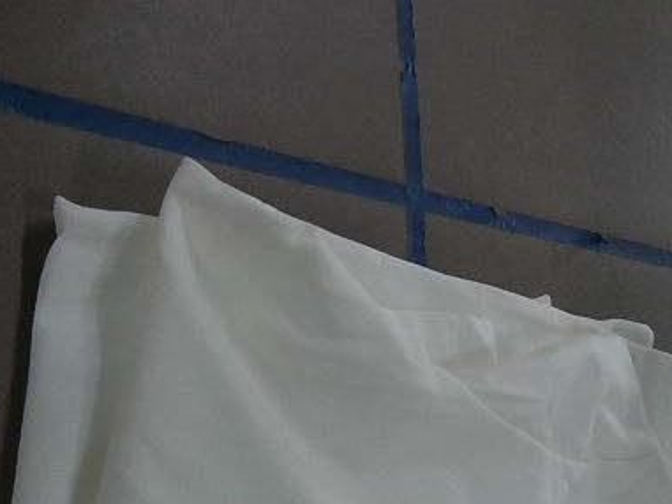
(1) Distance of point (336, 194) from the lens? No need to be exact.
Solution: 33 centimeters
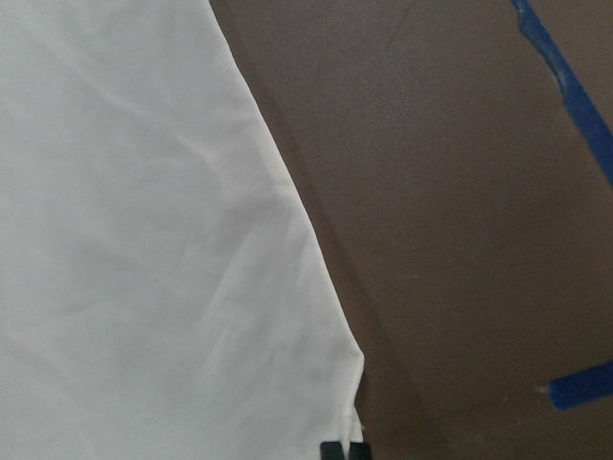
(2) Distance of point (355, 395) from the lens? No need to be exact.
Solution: 17 centimeters
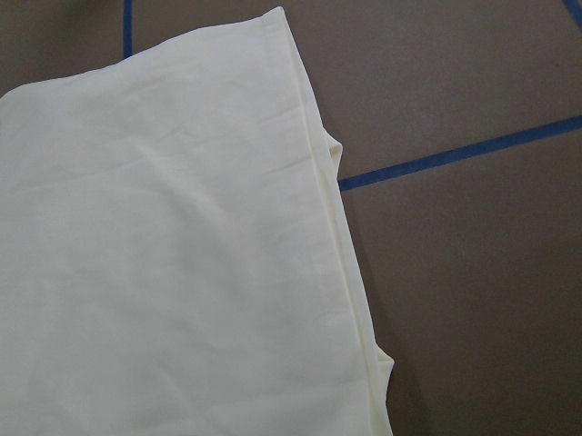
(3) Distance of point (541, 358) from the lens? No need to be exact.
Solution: 25 centimeters
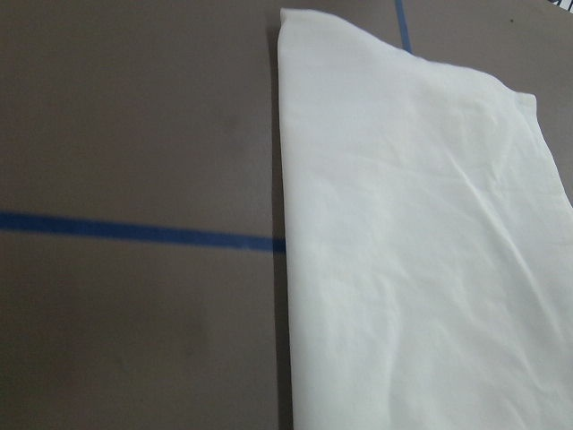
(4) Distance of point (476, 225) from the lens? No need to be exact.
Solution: 35 centimeters
